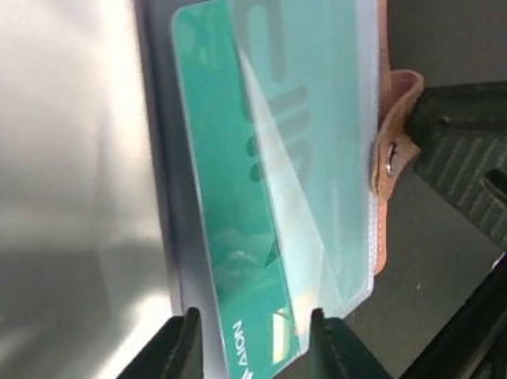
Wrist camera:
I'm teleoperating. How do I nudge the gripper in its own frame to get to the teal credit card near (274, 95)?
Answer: right by 0.3 cm, up by 3.6 cm and forward by 3.0 cm
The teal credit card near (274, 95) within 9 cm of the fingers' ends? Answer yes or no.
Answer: yes
